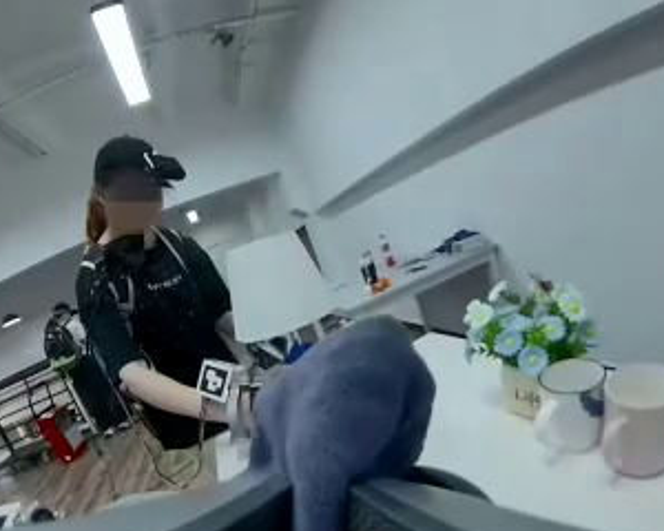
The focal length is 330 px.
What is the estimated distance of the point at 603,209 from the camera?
4.086 feet

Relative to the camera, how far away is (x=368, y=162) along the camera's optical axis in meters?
2.624

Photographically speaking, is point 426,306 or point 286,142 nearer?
point 426,306

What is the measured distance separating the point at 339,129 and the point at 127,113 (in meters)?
2.556

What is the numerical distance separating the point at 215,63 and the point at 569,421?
3.933 meters

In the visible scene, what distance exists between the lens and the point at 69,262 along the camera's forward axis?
13.067ft

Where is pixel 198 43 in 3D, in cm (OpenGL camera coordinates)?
(-119.5, 208.7, -271.8)

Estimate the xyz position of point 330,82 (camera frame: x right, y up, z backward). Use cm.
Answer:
(0.2, 150.5, -262.8)

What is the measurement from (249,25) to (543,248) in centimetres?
272.2

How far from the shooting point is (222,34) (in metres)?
2.288

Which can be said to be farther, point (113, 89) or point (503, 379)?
point (113, 89)

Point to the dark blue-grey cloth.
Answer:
(339, 392)

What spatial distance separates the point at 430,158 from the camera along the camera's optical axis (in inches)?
84.29

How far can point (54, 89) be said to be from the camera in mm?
2413

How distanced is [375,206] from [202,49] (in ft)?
7.354

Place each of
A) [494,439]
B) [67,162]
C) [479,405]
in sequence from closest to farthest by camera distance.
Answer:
[494,439], [479,405], [67,162]

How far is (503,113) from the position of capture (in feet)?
5.058

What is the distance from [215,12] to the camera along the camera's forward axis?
96.16 inches
